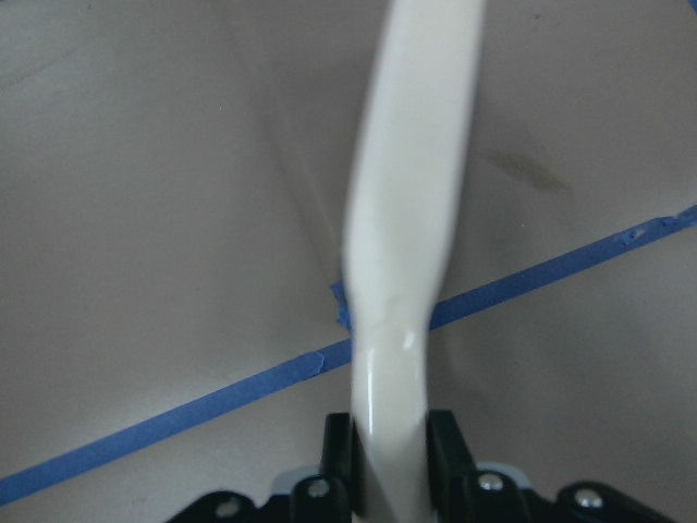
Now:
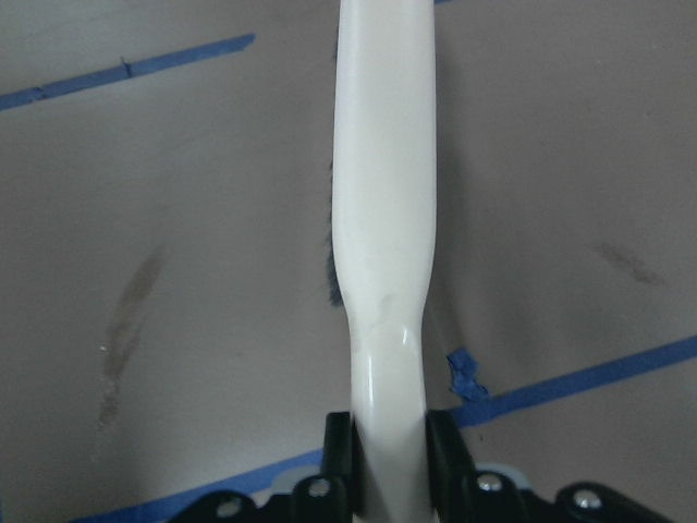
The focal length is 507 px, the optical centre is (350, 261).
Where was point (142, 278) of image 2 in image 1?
out of view
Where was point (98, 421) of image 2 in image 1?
out of view
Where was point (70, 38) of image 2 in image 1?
out of view
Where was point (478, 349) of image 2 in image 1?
hidden
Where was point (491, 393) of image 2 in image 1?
hidden
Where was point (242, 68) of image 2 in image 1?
out of view
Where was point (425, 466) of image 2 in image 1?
on the gripper
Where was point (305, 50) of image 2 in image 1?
out of view
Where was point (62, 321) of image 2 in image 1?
out of view
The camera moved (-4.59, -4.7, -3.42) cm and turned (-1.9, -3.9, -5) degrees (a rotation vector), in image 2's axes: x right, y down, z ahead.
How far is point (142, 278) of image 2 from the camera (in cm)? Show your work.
Same point in image 1: out of view, so can't triangulate
Depth by eye ≈ 28.0 cm
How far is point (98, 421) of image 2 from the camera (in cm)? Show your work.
Same point in image 1: out of view, so can't triangulate
Depth by eye ≈ 26.1 cm
